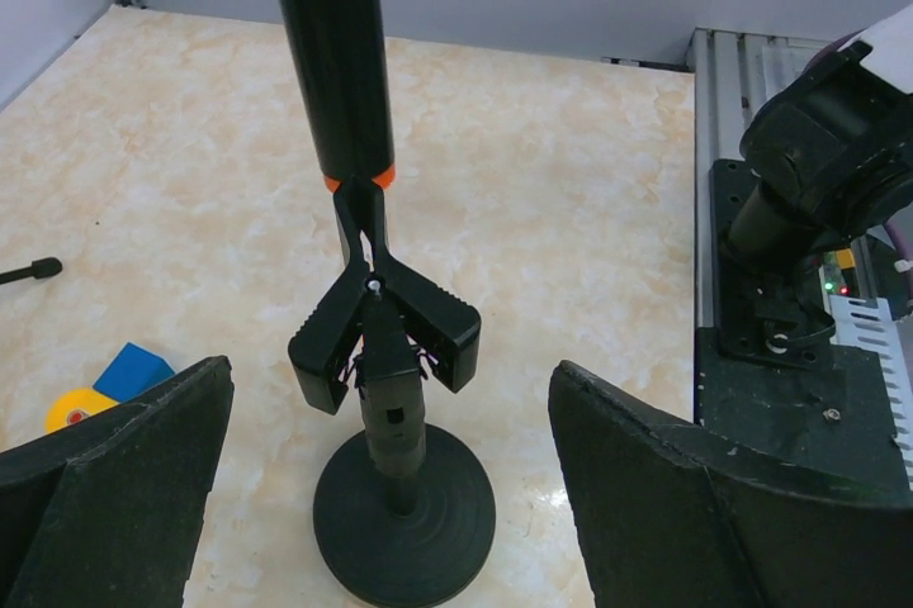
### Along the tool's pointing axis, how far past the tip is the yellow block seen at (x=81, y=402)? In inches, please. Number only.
3.9

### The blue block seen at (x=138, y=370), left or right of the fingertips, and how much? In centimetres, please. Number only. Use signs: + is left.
16.4

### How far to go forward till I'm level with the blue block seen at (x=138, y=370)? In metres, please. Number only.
0.120

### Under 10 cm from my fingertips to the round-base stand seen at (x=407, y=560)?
no

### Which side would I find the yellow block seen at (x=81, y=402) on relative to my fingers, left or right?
left

